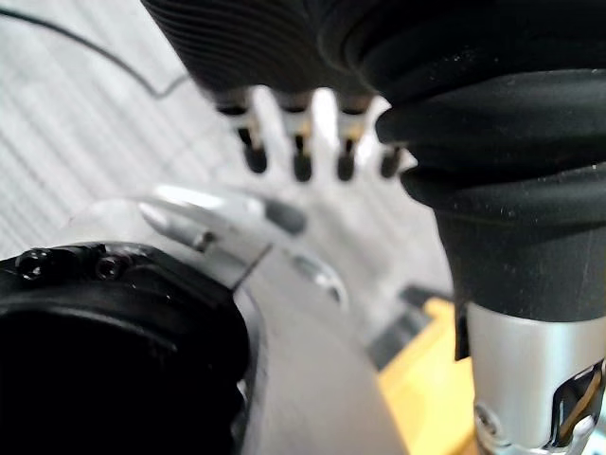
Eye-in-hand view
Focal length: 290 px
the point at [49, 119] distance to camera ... 495 millimeters.
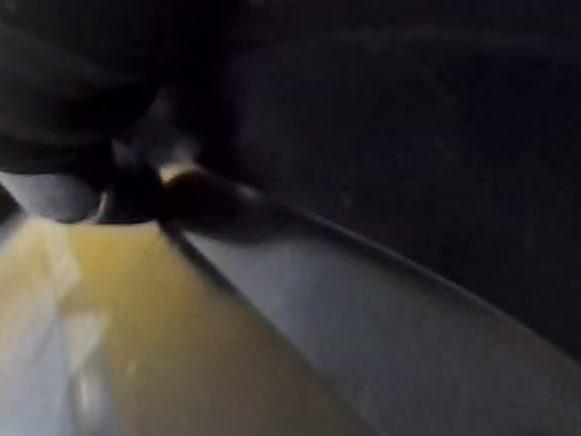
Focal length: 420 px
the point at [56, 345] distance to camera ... 111 millimeters.
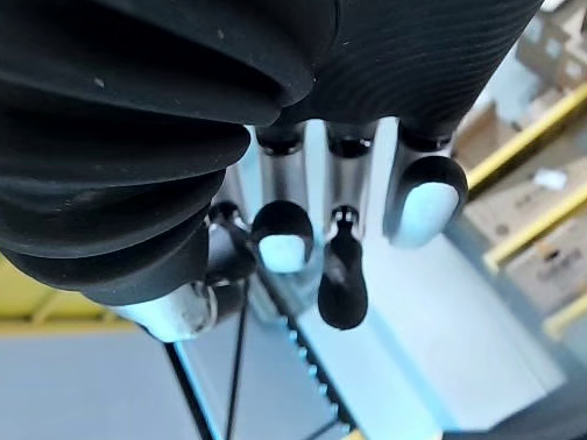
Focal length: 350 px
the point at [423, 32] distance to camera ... 81 millimeters.
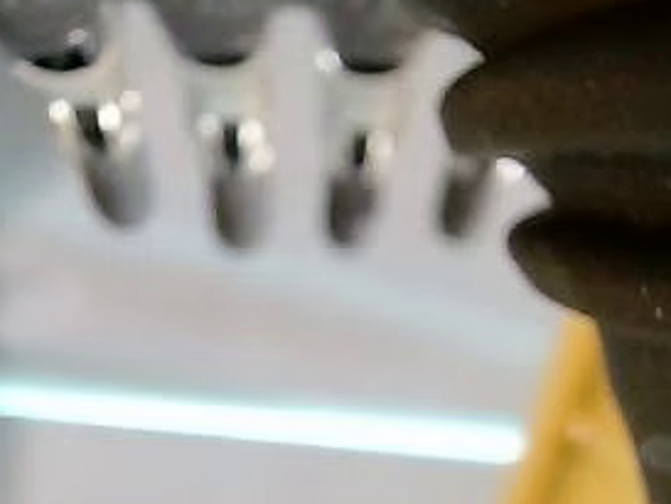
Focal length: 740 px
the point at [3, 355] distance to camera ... 691 millimeters.
